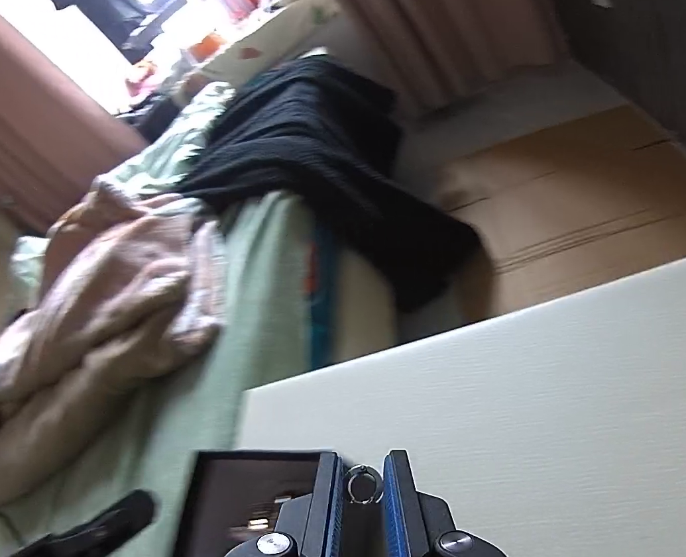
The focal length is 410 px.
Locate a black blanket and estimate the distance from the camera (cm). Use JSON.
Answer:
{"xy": [327, 171], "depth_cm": 64.2}

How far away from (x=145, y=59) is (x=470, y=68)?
1.84m

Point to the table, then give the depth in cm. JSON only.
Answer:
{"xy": [619, 436], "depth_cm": 15.2}

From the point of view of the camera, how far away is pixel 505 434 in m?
0.19

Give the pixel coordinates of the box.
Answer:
[254,489]

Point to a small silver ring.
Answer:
(362,485)

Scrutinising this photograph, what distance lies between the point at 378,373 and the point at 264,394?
0.334 ft

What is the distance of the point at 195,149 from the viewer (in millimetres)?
964

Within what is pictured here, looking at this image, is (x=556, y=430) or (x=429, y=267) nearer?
(x=556, y=430)

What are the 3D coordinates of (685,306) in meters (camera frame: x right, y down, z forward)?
(0.187, 0.004, 0.167)

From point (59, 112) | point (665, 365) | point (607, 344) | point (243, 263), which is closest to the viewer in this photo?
point (665, 365)

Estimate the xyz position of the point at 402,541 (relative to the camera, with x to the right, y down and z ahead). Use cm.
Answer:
(1.2, 5.4, 7.2)

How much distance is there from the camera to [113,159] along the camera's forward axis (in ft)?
5.16

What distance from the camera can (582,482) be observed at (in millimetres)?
149

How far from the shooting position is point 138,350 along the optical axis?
40.2cm

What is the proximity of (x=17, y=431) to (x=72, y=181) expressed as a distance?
157.2 cm

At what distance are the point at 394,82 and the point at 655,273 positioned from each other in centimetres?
132.2

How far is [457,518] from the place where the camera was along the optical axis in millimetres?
172

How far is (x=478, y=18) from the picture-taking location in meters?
1.13

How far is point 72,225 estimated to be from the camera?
23.66 inches

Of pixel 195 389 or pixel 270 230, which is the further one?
pixel 270 230
